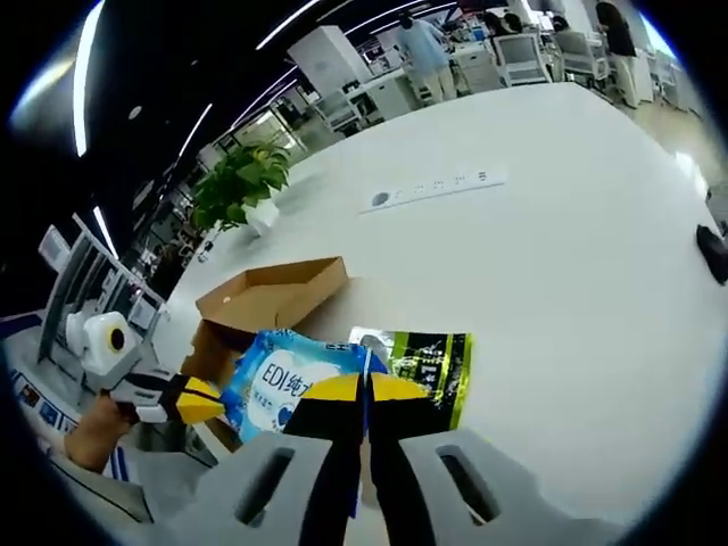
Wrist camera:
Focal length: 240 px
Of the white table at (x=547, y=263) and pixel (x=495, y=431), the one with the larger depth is the white table at (x=547, y=263).
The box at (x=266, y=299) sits 39.8 cm from the camera.
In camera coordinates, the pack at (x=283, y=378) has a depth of 16.7 cm.
